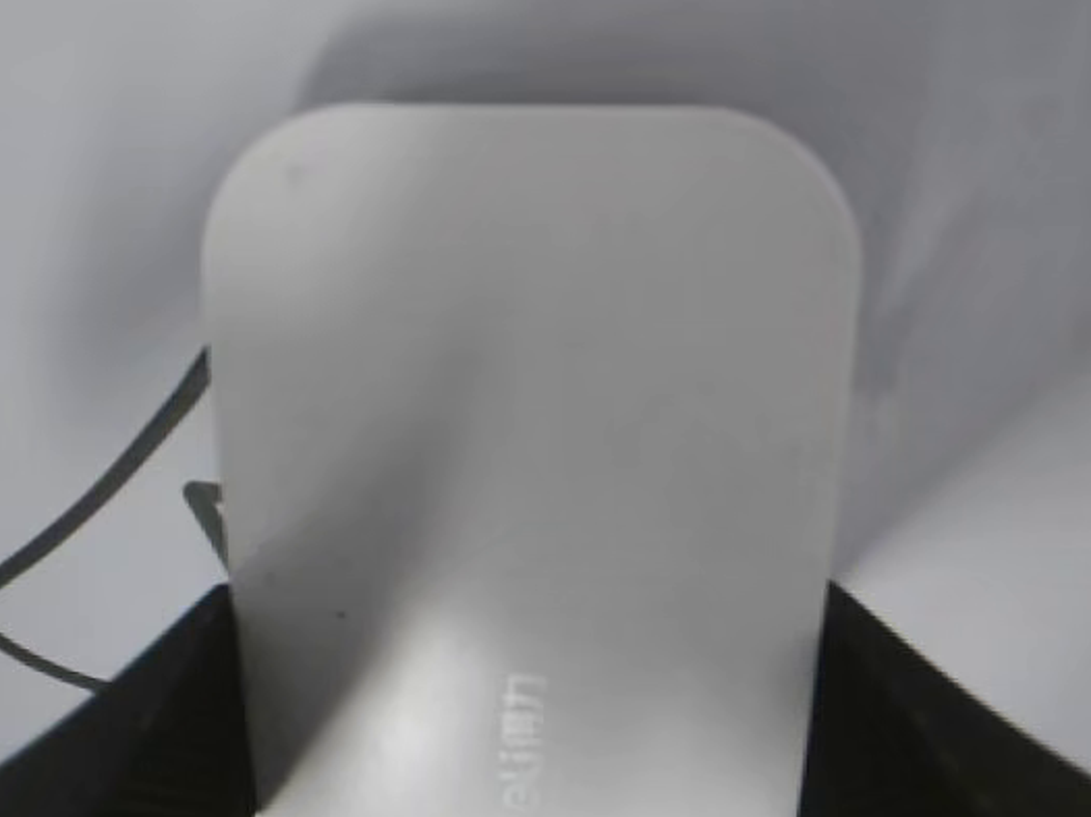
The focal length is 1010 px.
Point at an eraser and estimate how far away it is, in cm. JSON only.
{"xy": [529, 496], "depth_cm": 10.0}
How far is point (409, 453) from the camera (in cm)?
9.9
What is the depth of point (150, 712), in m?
0.088
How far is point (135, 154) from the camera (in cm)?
12.9
